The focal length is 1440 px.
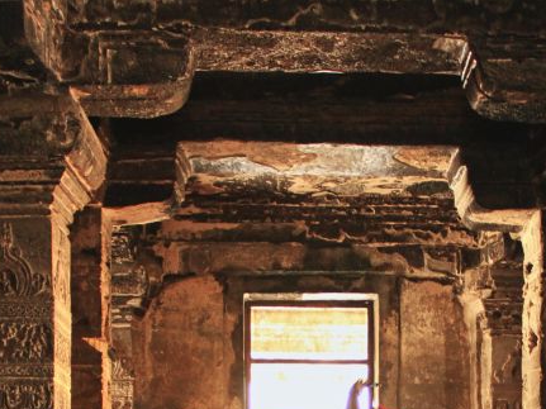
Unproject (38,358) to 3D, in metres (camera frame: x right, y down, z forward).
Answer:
(-1.21, 0.80, 7.43)

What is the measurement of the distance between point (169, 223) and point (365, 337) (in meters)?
2.66

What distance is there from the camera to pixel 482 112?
7.88 meters

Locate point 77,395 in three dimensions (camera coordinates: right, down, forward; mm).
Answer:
(-1200, 1177, 8847)

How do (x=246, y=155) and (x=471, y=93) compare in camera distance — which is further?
(x=246, y=155)

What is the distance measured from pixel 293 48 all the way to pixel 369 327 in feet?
25.5

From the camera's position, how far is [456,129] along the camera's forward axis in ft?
32.5

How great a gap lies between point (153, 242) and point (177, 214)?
0.80m

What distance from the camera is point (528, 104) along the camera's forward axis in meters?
7.73

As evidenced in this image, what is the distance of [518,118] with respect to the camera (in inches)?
312

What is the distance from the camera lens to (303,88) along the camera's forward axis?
988 centimetres

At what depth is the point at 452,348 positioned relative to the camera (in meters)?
15.1

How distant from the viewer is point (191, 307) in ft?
49.4

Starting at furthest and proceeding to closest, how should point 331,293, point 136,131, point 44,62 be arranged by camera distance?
point 331,293 > point 136,131 > point 44,62

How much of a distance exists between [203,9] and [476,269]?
22.0ft

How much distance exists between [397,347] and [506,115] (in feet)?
24.5

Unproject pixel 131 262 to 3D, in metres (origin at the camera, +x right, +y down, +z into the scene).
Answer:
(-1.31, 0.54, 13.27)

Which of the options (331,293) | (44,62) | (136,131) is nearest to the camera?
(44,62)

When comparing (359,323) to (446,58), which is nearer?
(446,58)

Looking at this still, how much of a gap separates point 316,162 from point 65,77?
11.8 feet

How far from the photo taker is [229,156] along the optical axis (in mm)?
10383

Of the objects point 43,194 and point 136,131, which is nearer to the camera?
point 43,194

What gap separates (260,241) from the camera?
14649 mm
